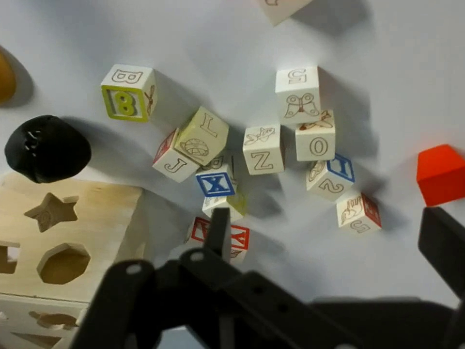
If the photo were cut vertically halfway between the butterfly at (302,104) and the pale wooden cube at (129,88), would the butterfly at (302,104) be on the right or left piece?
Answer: right
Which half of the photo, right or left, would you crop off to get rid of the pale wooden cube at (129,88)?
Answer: left
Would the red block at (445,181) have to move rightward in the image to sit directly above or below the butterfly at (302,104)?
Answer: no
